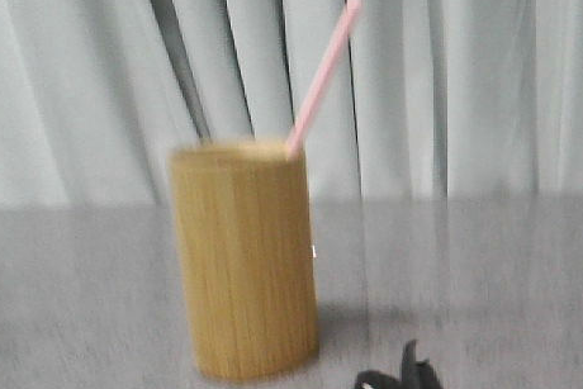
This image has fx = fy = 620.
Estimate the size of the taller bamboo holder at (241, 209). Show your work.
Physical span ≈ 15.1 cm
Edge pixels: (235, 143), (256, 377)
Apparent span = √((256 − 235)² + (377 − 143)²) = 235 px
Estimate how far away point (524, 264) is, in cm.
54.9
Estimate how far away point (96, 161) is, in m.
0.800
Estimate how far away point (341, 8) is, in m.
0.719
